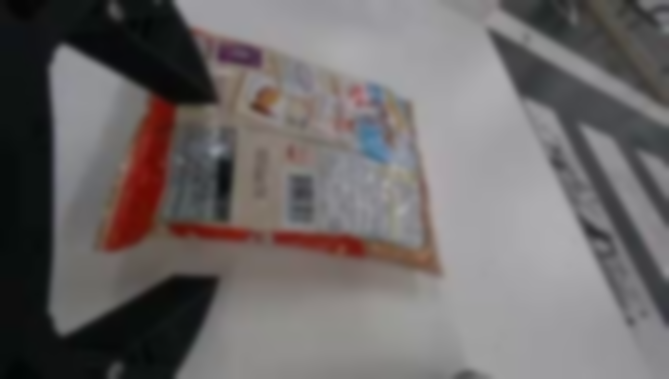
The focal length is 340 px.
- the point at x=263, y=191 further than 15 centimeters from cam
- Yes
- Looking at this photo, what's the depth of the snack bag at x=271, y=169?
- Maybe 20.3 centimeters.
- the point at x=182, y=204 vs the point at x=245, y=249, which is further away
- It's the point at x=245, y=249.
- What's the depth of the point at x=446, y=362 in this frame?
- The depth is 25.1 centimeters.
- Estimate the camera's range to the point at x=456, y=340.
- Close to 26.5 centimeters.
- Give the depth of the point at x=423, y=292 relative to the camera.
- Estimated at 27.2 centimeters.
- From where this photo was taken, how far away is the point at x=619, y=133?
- Close to 330.1 centimeters.
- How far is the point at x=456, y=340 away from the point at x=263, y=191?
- It comes to 19.1 centimeters.
